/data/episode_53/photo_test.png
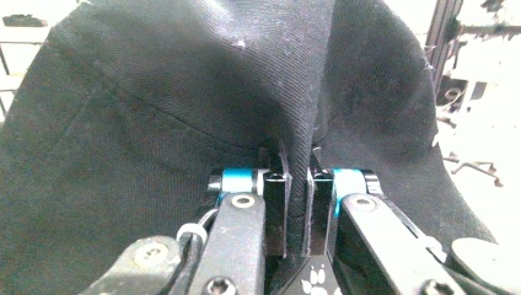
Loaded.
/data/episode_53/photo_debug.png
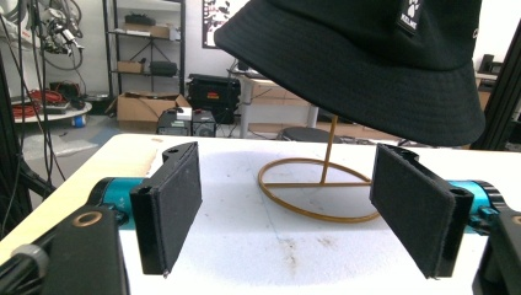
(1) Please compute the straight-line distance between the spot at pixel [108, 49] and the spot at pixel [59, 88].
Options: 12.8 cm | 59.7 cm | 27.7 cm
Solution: 59.7 cm
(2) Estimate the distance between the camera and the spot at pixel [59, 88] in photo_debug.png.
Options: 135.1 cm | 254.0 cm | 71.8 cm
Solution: 254.0 cm
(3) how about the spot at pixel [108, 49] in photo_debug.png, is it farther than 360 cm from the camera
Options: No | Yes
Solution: No
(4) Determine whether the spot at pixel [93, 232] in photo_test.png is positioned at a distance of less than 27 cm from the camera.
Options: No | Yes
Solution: Yes
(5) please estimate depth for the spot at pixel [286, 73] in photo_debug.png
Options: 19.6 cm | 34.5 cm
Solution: 19.6 cm
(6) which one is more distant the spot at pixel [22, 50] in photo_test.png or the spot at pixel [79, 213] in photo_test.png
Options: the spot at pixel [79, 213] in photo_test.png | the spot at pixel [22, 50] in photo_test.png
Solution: the spot at pixel [22, 50] in photo_test.png
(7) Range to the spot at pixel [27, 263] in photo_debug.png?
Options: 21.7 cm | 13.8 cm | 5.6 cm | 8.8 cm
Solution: 5.6 cm
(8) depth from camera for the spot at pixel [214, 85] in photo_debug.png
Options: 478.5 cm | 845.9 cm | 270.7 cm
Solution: 270.7 cm
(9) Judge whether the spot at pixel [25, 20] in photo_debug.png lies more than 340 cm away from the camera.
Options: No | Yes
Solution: No
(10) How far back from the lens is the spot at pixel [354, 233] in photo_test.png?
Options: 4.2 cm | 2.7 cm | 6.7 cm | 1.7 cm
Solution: 6.7 cm
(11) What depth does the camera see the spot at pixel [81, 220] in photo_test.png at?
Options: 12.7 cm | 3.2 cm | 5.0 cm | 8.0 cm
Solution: 12.7 cm
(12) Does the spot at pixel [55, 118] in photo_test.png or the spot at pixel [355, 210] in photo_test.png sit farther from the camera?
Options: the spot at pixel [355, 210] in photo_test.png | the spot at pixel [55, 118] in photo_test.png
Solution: the spot at pixel [55, 118] in photo_test.png
